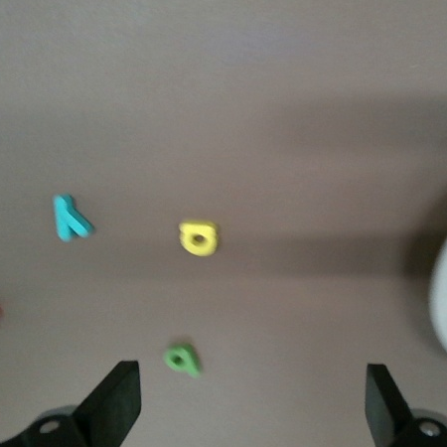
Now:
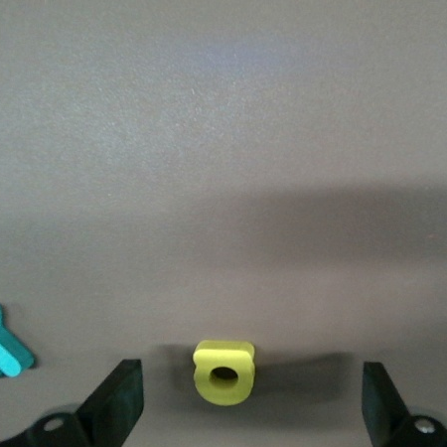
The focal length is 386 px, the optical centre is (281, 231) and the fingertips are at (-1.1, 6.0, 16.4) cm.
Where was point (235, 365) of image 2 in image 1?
[205, 234]
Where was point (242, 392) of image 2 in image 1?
[210, 249]
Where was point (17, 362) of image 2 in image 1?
[84, 228]
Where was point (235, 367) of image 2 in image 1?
[205, 235]
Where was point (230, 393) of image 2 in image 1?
[202, 249]
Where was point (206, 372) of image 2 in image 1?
[187, 236]
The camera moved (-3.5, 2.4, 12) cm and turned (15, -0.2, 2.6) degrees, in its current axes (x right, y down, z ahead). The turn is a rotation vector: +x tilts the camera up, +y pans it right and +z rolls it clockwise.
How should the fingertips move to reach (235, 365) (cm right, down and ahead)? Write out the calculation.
Match in image 1: (205, 234)
Lens distortion: small
Without the rotation = (205, 234) rotated by (-15, 0.2, -2.6) degrees = (206, 341)
Disparity in x = 206 − 235 = -29 px
Pixels from centre = 206 − 281 = -75 px
Depth = (focal length × move right − pixels from centre × move ahead) / disparity = (386 × (-3.5) − (-75) × 12) / (-29) = (-1351 − (-900)) / (-29) = -451 / (-29) = 15.6 cm
Right of the camera = (x − centre x) × depth / focal length = (235 − 281) × 15.6 / 386 = -1.9 cm
Down from the camera = (y − centre y) × depth / focal length = (365 − 231) × 15.6 / 386 = 5.4 cm
From the fingertips = (right, down, depth) − fingertips = (-1.9, 5.4, 15.6) − (-1.1, 6.0, 16.4) = (-0.8, -0.6, -0.8) cm
Between the fingers? yes
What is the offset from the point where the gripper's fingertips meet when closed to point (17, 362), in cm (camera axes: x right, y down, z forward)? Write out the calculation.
Match in image 1: (84, 228)
Lens distortion: small
Without the rotation = (84, 228) rotated by (-15, 0.2, -2.6) degrees = (81, 341)
Disparity in x = 81 − 17 = 64 px
Pixels from centre = 81 − 281 = -200 px
Depth = (focal length × move right − pixels from centre × move ahead) / disparity = (386 × (-3.5) − (-200) × 12) / 64 = (-1351 − (-2400)) / 64 = 1049 / 64 = 16.4 cm
Right of the camera ≈ -11.4 cm
Down from the camera ≈ 5.6 cm
From the fingertips = (right, down, depth) − fingertips = (-11.4, 5.6, 16.4) − (-1.1, 6.0, 16.4) = (-10.3, -0.4, 0.0) cm
Between the fingers? no
